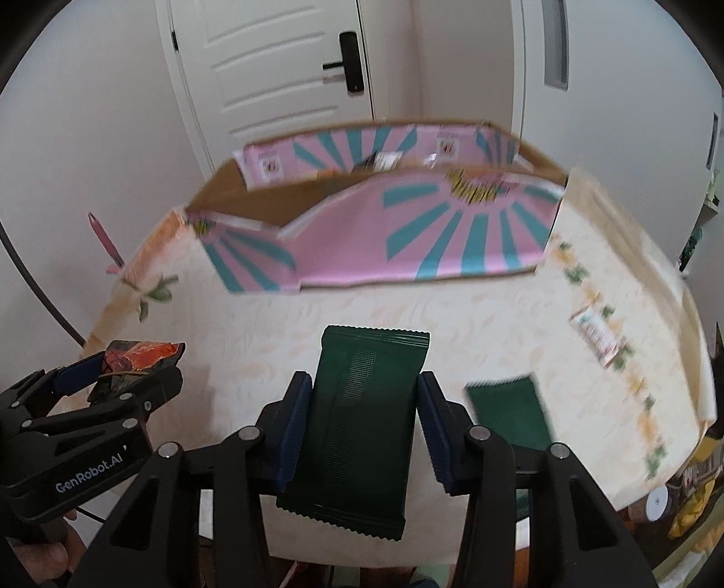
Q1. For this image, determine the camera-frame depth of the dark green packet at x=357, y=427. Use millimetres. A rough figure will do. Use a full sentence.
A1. In camera coordinates, the dark green packet at x=357, y=427 has a depth of 103 millimetres.

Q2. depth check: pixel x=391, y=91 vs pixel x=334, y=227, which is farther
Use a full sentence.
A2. Comparing how far pixel x=391, y=91 and pixel x=334, y=227 are from the camera, the farther is pixel x=391, y=91.

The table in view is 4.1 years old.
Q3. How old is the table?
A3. 4.1 years

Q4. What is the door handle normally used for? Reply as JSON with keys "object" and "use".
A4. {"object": "door handle", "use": "opening and closing the door"}

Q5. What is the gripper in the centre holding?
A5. A dark green packet

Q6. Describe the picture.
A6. A black gripper holds a dark green packet above a table with a floral cover, with another green packet and an open pink and teal box on the table and a white door behind.

